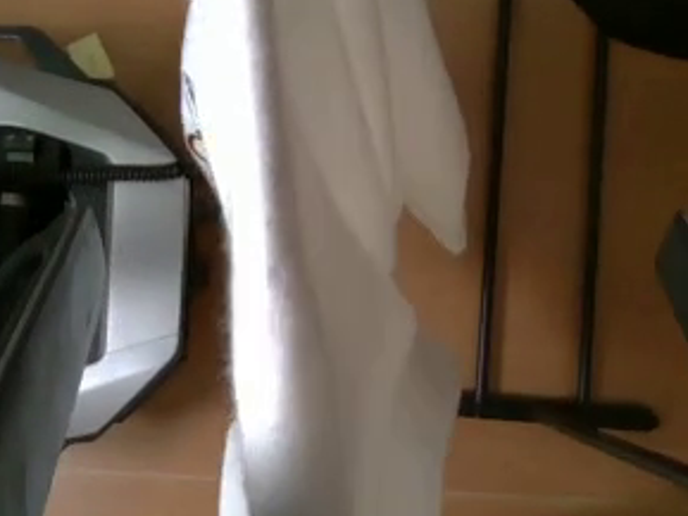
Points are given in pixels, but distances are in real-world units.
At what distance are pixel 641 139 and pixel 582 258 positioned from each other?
20.3cm

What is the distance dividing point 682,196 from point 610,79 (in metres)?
0.21

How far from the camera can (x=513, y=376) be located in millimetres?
1159

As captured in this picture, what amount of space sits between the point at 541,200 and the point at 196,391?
0.59 metres

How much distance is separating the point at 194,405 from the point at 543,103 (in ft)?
2.27

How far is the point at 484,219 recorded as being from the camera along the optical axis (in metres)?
1.17

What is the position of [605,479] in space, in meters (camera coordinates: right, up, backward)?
(0.396, -0.335, -1.158)

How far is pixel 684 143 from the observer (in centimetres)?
117.9

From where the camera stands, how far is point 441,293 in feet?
3.82

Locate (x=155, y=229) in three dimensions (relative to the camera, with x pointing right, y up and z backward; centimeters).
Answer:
(-23.5, 3.5, -96.2)

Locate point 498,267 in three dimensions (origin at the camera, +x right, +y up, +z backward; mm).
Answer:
(234, -16, -1166)

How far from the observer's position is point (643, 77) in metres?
1.18

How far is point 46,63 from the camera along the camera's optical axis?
972 millimetres

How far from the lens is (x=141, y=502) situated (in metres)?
1.11

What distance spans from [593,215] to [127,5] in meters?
0.77

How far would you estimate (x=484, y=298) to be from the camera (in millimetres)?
1155

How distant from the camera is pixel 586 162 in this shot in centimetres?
117.4

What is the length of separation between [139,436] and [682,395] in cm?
81.2
